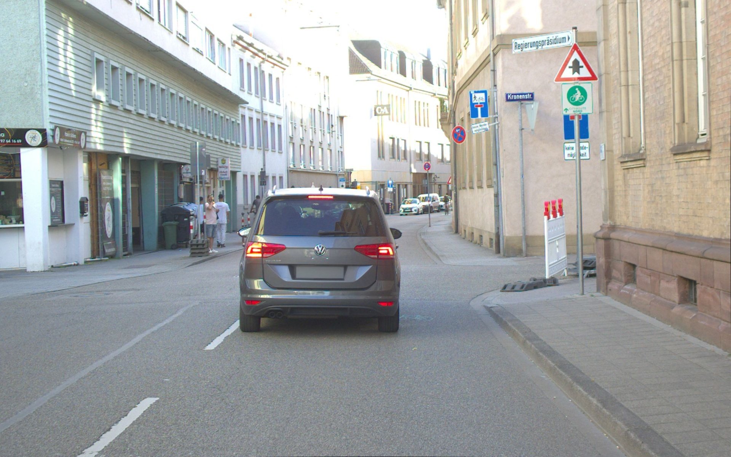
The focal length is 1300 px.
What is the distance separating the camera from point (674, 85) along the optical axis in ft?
45.3

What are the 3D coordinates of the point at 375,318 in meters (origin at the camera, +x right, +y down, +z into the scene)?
(0.14, 0.99, 13.74)

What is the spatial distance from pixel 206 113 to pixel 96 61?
18347mm

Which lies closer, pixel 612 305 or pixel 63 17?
pixel 612 305

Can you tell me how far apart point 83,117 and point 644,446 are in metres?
25.5

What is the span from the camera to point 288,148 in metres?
77.5

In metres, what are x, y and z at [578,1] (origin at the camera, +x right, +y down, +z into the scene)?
(4.87, -4.98, 29.45)

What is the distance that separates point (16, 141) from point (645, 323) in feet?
63.0

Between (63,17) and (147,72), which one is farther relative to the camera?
(147,72)

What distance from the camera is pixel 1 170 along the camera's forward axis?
30.7 m

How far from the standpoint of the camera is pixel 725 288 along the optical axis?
1138 centimetres

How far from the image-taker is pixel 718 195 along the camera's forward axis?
12018 mm

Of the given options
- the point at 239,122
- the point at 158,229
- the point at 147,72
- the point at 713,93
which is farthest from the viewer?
the point at 239,122

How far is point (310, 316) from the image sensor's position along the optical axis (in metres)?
13.7

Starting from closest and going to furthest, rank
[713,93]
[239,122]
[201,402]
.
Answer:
[201,402] < [713,93] < [239,122]

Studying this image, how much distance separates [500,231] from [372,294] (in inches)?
788

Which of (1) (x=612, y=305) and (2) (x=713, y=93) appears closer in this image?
(2) (x=713, y=93)

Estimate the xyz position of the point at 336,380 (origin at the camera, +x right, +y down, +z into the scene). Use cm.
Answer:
(-22, 133, 1116)

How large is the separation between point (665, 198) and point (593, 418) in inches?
224

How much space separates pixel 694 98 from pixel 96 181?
80.8 feet

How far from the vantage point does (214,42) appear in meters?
55.5

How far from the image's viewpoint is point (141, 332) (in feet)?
48.5

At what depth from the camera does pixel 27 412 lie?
9512 millimetres
